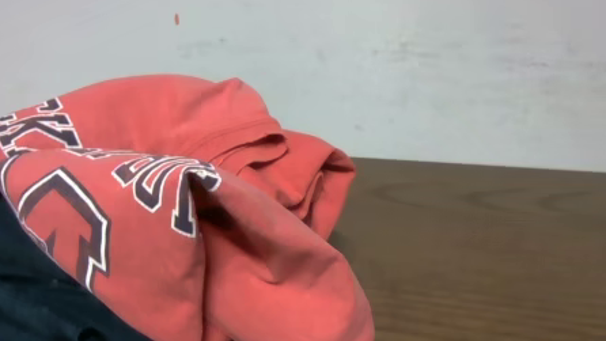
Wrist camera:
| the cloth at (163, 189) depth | 19.3 centimeters |
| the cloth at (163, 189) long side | 25.5 centimeters |
